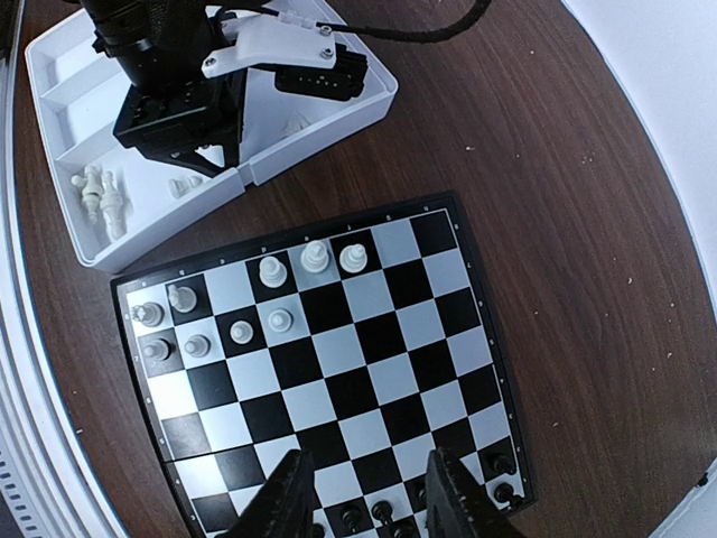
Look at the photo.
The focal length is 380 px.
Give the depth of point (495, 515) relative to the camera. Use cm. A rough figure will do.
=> It's roughly 6 cm from the lens.
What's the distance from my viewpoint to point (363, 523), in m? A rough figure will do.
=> Somewhere near 0.24 m.
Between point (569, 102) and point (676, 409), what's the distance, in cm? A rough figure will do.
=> That's roughly 39 cm.
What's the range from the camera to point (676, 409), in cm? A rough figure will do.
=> Roughly 33 cm from the viewpoint.
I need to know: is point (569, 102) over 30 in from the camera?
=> no
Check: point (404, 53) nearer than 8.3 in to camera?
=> no
